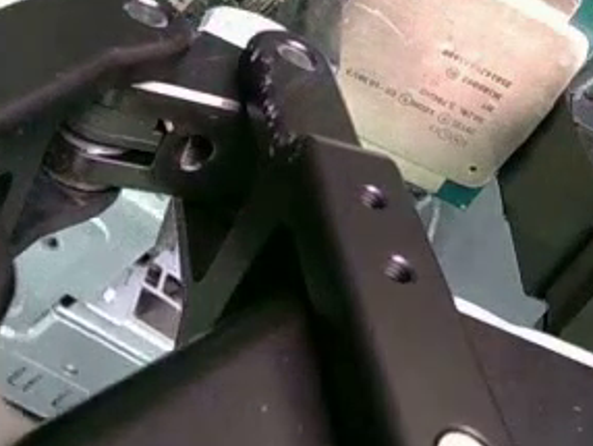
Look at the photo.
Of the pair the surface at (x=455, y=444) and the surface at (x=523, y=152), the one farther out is the surface at (x=523, y=152).
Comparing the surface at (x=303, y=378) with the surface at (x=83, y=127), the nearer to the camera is the surface at (x=303, y=378).
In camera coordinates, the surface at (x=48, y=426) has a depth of 6.5 centimeters.
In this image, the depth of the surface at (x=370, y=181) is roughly 9.0 centimeters.
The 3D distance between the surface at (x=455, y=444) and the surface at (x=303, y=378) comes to 1.5 centimeters.
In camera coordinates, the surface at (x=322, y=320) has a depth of 7.8 centimeters.
